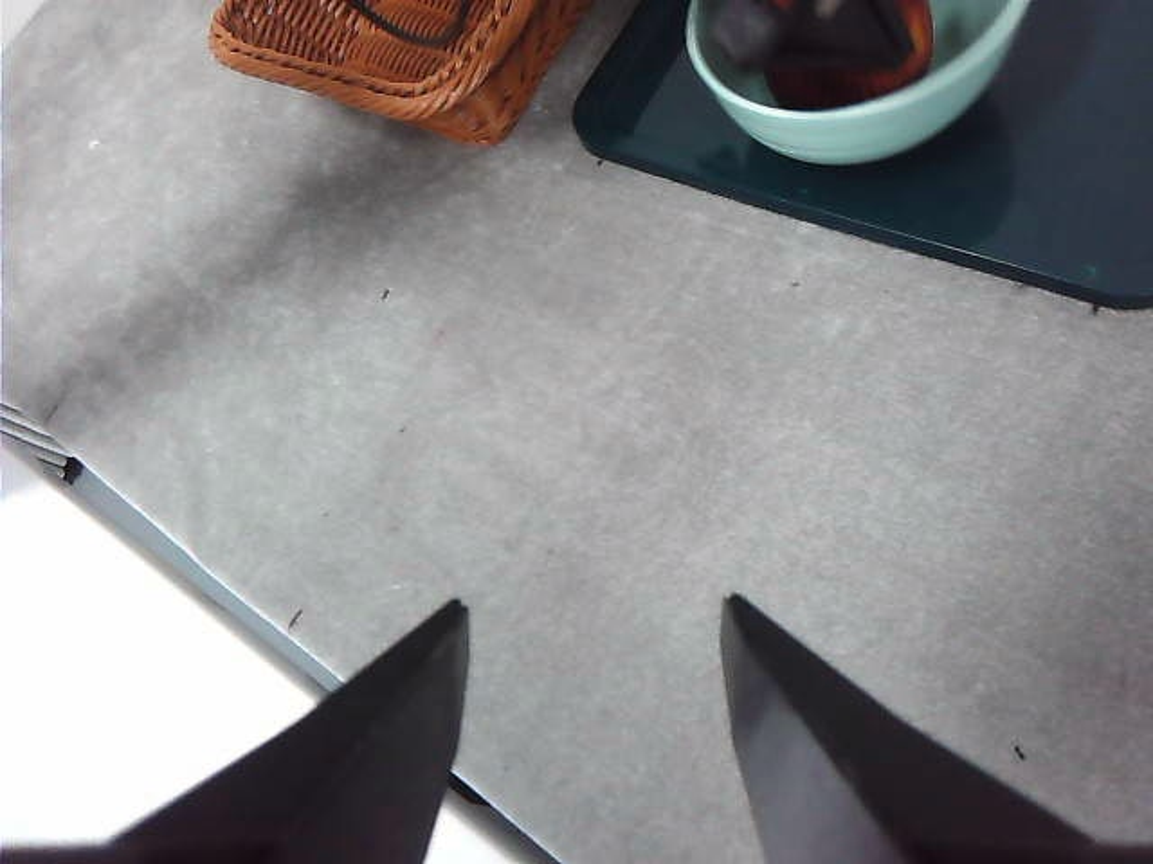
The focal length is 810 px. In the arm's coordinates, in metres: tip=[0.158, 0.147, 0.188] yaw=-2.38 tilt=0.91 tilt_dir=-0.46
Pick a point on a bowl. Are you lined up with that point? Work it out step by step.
Bowl: pixel (865, 112)
Where the gripper would land if it went straight down: (796, 739)
Gap right in the picture ≈ 0.053 m
Gap up in the picture ≈ 0.186 m
Picture right, in the arm's axes = (cos(yaw), sin(yaw)) = (cos(-2.38), sin(-2.38)) = (-0.724, -0.690)
Picture up, in the arm's axes = (-sin(yaw), cos(yaw)) = (0.690, -0.724)
Move = gap right · picture right + gap up · picture up = 0.053 · (-0.724, -0.690) + 0.186 · (0.690, -0.724) = (0.090, -0.171) m
Goal = tip + move = (0.158, 0.147) + (0.090, -0.171) = (0.248, -0.024) m
Length of the move = √(0.090² + (-0.171)²) = 0.193 m
Lined up (within 0.02 m)? 0.193 ≥ 0.02, so no
